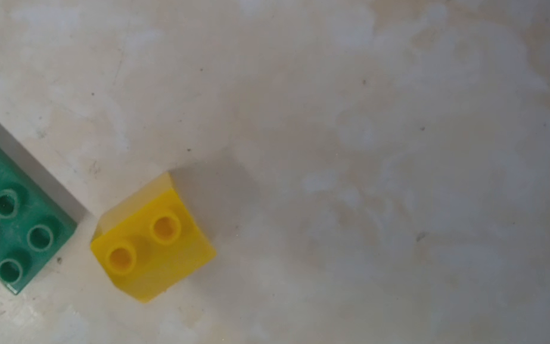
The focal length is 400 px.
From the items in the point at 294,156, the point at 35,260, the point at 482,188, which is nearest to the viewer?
the point at 35,260

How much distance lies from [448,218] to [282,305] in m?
0.071

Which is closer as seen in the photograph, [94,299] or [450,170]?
[94,299]

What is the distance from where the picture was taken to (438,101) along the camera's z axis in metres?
0.171

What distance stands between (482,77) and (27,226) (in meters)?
0.173

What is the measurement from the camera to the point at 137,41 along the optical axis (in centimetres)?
13.3

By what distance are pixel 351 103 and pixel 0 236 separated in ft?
0.445

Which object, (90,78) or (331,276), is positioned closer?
(90,78)

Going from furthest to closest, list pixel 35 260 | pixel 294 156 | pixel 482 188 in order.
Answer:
1. pixel 482 188
2. pixel 294 156
3. pixel 35 260

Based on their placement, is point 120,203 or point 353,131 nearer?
point 120,203

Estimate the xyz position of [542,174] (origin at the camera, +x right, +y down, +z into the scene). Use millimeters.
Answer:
(95, 0, 189)

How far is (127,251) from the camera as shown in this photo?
11.9 centimetres

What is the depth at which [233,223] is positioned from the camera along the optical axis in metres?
0.157

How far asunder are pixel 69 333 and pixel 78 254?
0.031 metres

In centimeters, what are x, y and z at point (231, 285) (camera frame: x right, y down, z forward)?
(-1.9, 4.1, 16.1)

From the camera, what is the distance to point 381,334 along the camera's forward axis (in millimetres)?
184

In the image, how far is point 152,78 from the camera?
0.137m

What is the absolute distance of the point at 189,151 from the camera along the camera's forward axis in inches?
5.76

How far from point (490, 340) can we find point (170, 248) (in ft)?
0.463

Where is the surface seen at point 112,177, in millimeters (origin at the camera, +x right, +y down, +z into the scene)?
(-60, 2, 140)

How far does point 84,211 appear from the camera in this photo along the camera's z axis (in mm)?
139

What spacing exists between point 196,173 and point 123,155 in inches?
1.12

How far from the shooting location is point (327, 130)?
16.0 cm
